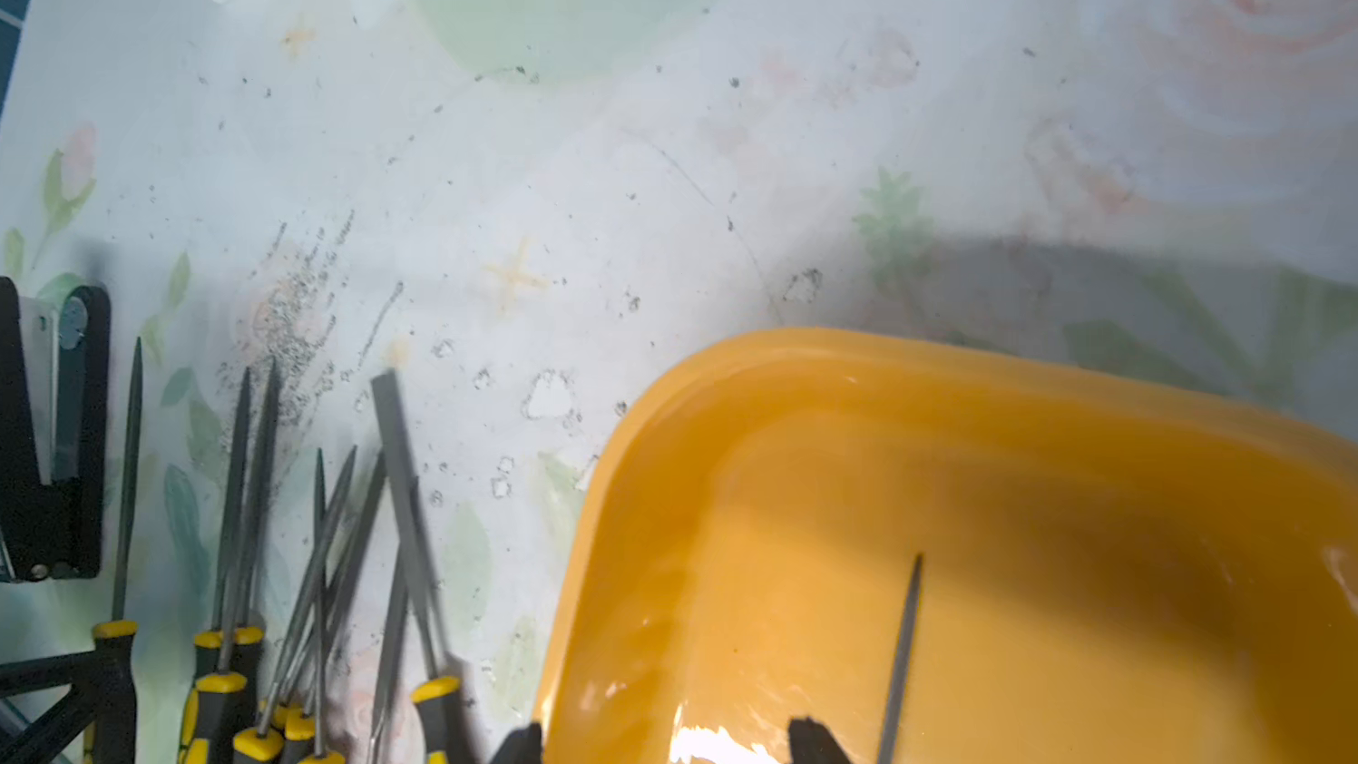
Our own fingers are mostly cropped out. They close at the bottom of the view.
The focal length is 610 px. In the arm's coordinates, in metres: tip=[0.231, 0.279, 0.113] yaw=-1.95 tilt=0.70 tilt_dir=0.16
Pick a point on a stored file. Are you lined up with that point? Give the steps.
Stored file: pixel (903, 666)
Where the gripper would land if lowered vertically: (784, 621)
Gap right in the picture ≈ 0.033 m
Gap up in the picture ≈ -0.008 m
Picture right, in the arm's axes = (cos(yaw), sin(yaw)) = (cos(-1.95), sin(-1.95)) = (-0.370, -0.929)
Picture up, in the arm's axes = (-sin(yaw), cos(yaw)) = (0.929, -0.370)
Move = gap right * picture right + gap up * picture up = 0.033 * (-0.370, -0.929) + (-0.008) * (0.929, -0.370) = (-0.020, -0.028) m
Goal = tip + move = (0.231, 0.279) + (-0.020, -0.028) = (0.211, 0.251) m
Length of the move = sqrt((-0.020)^2 + (-0.028)^2) = 0.034 m
Lined up (within 0.02 m)? 0.034 >= 0.02, so no
